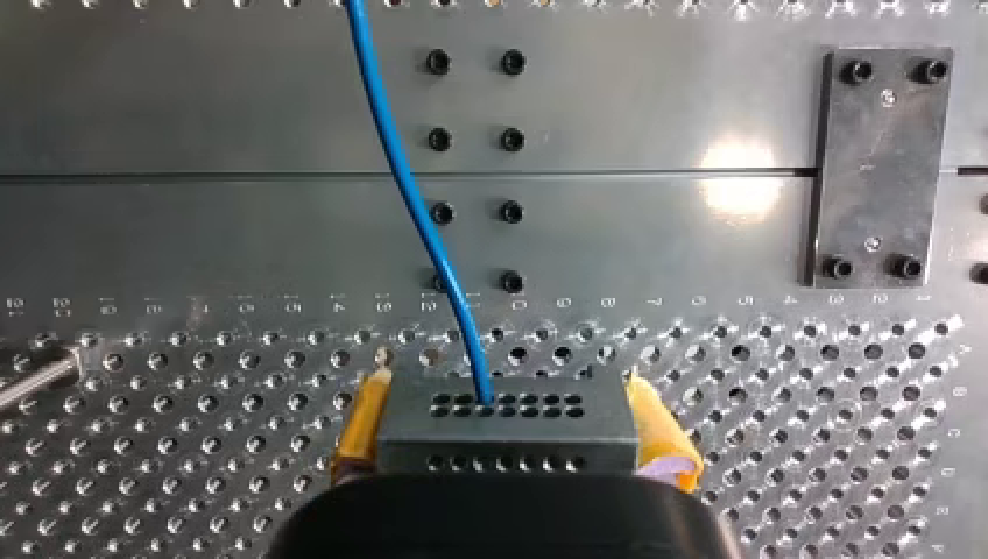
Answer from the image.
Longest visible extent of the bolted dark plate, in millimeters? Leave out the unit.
99

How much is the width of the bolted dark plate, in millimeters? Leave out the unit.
52

